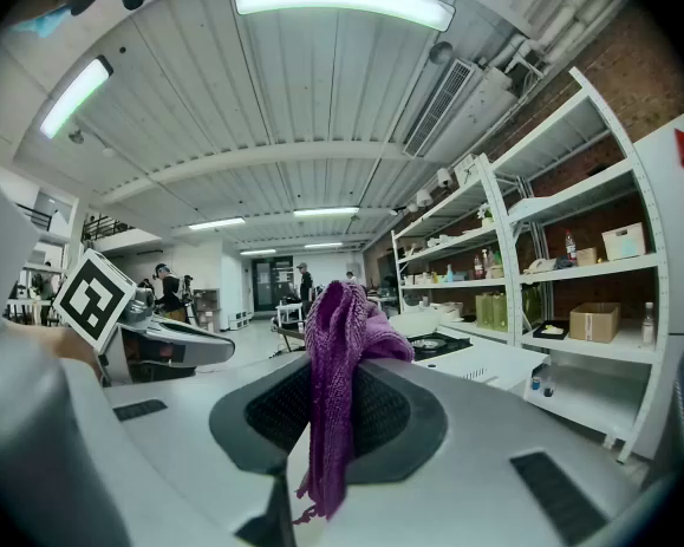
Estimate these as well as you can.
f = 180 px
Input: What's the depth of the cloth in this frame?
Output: 0.1 m
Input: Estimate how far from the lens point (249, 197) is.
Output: 3.0 m
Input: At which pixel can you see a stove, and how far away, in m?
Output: (454, 349), 0.5 m
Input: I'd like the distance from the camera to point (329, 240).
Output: 5.5 m
